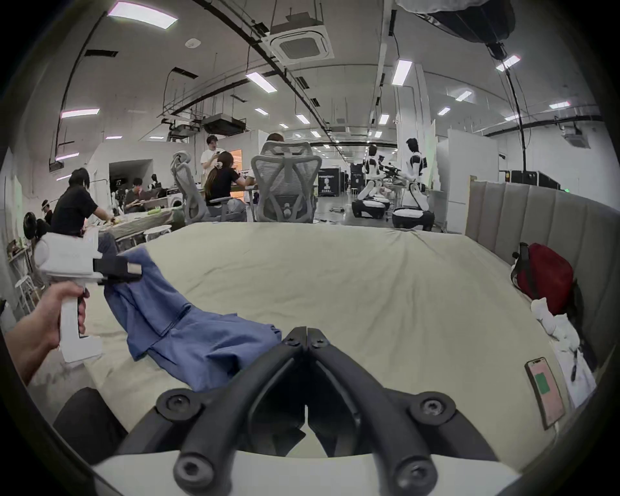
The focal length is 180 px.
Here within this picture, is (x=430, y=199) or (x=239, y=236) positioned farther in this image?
(x=430, y=199)

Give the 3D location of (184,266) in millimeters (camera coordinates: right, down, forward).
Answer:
(-451, 66, 561)

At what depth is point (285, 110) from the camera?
20.286 ft

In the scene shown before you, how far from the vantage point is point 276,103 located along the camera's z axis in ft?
19.341

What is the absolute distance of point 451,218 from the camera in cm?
241.4

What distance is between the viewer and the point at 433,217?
2475 mm

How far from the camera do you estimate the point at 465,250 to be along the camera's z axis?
65.4cm

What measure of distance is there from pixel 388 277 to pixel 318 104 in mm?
8788

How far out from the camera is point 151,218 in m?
1.490

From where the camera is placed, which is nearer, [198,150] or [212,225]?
[212,225]

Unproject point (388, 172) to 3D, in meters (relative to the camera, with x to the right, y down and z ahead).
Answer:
(1.375, -1.323, 2.857)

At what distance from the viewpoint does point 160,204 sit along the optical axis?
8.050ft

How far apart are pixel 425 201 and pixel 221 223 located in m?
2.901

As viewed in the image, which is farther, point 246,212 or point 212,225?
point 246,212

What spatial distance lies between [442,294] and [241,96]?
8.815 meters

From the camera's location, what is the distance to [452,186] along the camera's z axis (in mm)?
2247

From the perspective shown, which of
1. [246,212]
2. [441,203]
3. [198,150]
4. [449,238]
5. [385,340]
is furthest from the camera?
[198,150]

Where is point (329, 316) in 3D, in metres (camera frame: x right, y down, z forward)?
(0.038, 0.135, 0.349)

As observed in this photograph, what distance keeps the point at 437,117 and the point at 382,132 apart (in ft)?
8.116

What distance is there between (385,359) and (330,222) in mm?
3210

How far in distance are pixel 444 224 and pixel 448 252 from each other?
2581 mm

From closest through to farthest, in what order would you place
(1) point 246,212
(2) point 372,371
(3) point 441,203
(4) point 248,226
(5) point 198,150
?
(2) point 372,371 < (4) point 248,226 < (1) point 246,212 < (3) point 441,203 < (5) point 198,150

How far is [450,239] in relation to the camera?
816 millimetres
